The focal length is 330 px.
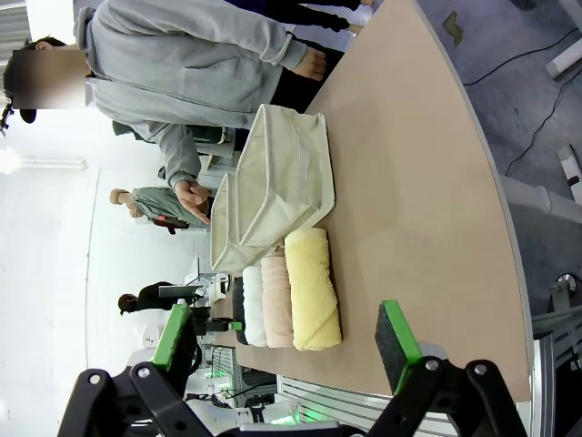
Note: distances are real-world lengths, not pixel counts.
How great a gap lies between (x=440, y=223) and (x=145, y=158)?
567.3cm

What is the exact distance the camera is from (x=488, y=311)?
0.928 ft

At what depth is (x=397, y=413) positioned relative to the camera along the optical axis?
7.0 cm

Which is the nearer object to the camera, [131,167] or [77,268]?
[77,268]

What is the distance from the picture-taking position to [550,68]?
2.627 ft

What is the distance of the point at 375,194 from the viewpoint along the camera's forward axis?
48.5 cm

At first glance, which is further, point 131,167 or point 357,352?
point 131,167

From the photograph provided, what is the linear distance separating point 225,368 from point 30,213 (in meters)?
4.410

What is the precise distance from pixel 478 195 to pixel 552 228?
91.7 cm

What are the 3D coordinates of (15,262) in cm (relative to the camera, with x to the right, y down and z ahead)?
(-430.6, 58.9, 380.7)

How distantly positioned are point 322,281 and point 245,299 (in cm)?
34.6

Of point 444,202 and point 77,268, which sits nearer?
point 444,202

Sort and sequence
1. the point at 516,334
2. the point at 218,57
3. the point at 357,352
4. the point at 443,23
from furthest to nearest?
the point at 443,23 → the point at 218,57 → the point at 357,352 → the point at 516,334

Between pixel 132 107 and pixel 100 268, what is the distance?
14.954 ft

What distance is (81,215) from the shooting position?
4602 mm

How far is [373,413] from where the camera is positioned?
2.098 ft

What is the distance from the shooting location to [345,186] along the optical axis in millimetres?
570

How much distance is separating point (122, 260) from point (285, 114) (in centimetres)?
483.4

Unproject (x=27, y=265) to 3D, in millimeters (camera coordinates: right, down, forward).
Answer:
(-4088, 626, 3891)

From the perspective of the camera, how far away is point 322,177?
1.978ft

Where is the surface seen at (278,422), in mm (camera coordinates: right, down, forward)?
(-45, 680, 990)

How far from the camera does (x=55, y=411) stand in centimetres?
325.7

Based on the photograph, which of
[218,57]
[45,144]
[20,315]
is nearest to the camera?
[218,57]
